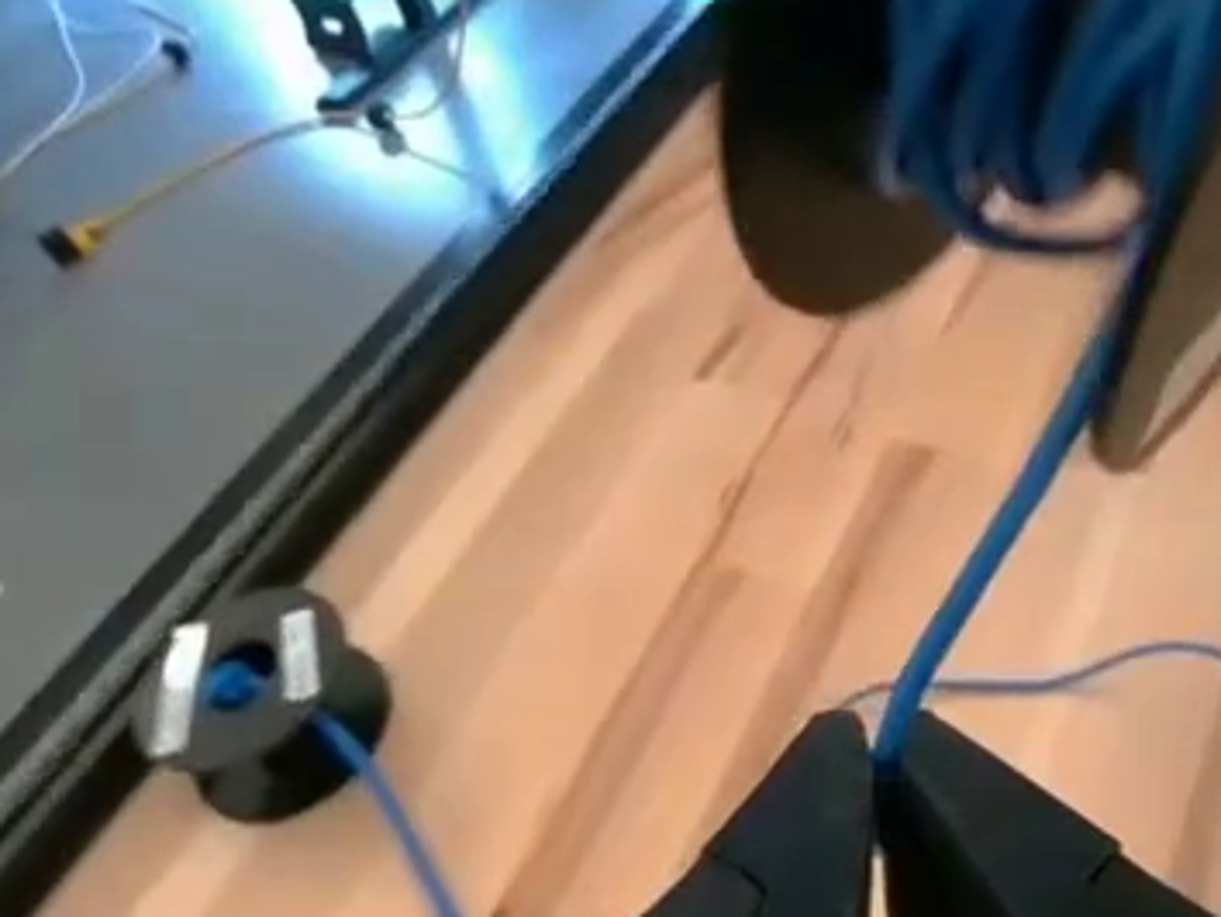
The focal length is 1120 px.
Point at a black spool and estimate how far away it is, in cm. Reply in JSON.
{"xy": [253, 753], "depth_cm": 32.1}
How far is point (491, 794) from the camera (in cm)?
33.4
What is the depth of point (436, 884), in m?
0.32
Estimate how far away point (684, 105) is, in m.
0.57
